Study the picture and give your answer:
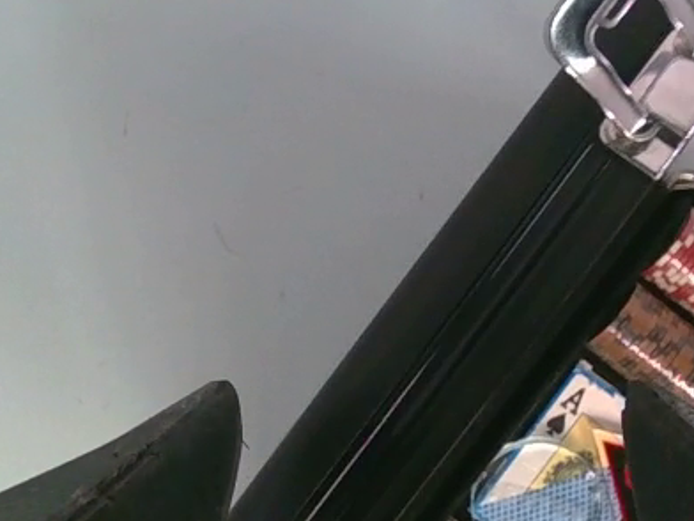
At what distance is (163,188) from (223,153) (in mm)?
35

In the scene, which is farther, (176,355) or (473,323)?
(176,355)

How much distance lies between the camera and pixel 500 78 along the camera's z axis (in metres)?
0.38

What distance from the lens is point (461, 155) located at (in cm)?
38.3

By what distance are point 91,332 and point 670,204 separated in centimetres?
29.3

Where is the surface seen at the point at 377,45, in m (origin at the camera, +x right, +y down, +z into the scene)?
(0.017, -0.106, 0.384)

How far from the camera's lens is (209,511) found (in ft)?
0.43

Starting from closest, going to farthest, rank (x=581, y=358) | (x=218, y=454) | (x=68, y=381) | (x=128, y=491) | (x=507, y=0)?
1. (x=128, y=491)
2. (x=218, y=454)
3. (x=581, y=358)
4. (x=507, y=0)
5. (x=68, y=381)

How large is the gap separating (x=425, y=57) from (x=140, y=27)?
141 millimetres

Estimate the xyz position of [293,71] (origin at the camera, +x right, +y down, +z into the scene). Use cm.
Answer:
(-2.5, -9.3, 38.9)

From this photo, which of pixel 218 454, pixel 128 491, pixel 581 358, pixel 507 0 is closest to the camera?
pixel 128 491

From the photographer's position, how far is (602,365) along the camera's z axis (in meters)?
0.35

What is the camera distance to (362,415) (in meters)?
0.16

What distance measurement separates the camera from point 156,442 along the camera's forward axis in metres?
0.11

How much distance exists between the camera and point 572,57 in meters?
0.13

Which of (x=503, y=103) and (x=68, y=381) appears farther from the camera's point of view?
(x=68, y=381)

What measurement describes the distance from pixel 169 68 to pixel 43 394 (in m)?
0.18

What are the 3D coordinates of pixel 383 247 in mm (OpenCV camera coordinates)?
(20, -6, 388)

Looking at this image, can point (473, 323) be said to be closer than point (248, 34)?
Yes

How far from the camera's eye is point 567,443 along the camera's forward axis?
0.35 m

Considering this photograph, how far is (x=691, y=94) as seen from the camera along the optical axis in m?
0.14

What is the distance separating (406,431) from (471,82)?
26.0 centimetres

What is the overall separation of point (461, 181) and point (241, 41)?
12.8cm
